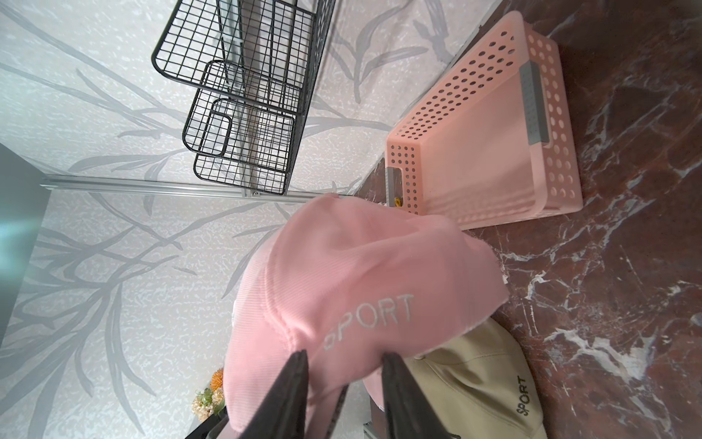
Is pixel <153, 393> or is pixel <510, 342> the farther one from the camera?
Pixel <153, 393>.
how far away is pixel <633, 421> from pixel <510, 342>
0.110 m.
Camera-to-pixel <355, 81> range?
0.522 m.
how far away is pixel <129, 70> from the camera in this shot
0.468 m.
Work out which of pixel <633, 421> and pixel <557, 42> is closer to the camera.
Pixel <633, 421>.
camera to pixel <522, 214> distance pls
0.249 m.
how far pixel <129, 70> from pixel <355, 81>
0.436 m.
